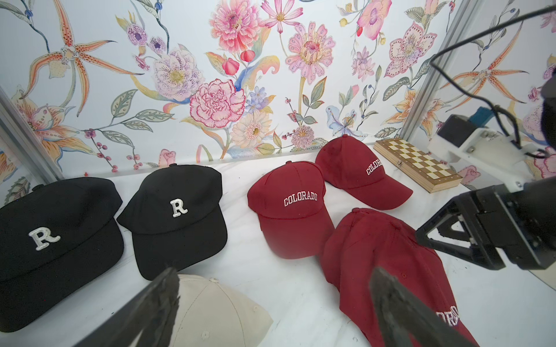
Distance from the claw tips to the black cap at x=172, y=217 is estimated at 343mm.
Measured against the claw, the dark red cap at x=381, y=242 lies right.
The along-axis distance from the fingertips to the dark red cap at x=381, y=242 works out to 152mm.
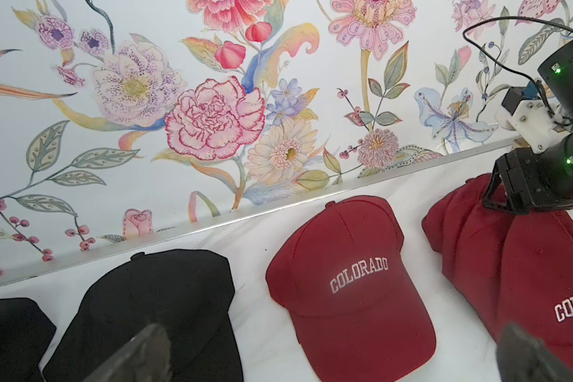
Distance from the claw tips to the black cap at x=171, y=287 is estimated at 348mm.
The along-axis distance from the fingertips to the red cap at x=336, y=277 works out to 227mm.
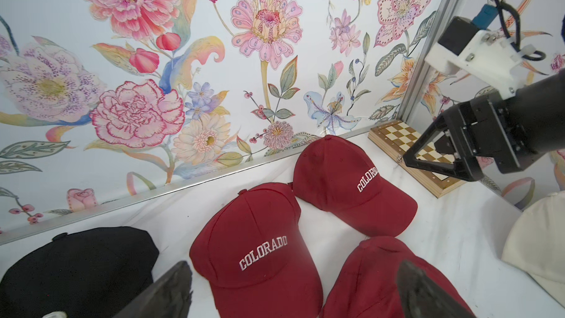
Distance from the claw tips to the dark red cap at x=362, y=316 is estimated at 212mm.
The along-axis distance from the fingertips to the black cap at x=65, y=289 works out to 97mm.
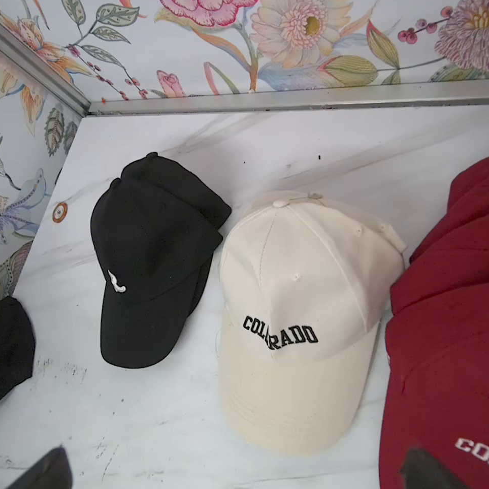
Distance from the claw tips to the black cap at x=160, y=217 is estimated at 348mm.
